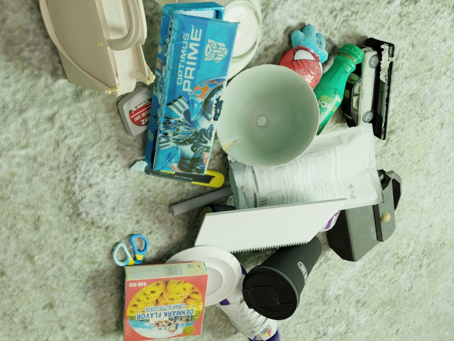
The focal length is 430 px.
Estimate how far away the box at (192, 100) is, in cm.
61.5
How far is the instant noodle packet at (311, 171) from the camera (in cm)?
77.6
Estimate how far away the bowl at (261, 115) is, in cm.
74.6
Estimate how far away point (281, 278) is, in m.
0.810
